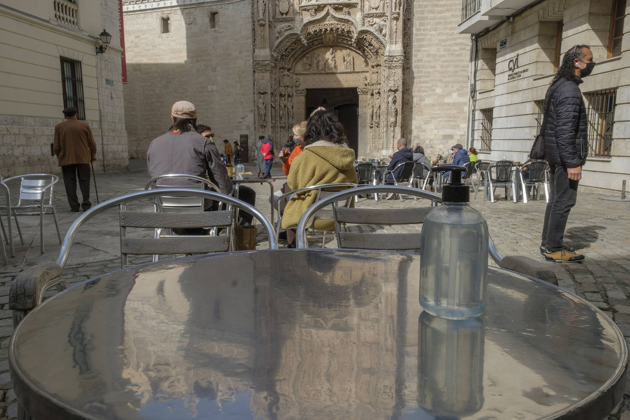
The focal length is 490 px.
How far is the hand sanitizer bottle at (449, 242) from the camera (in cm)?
101.6
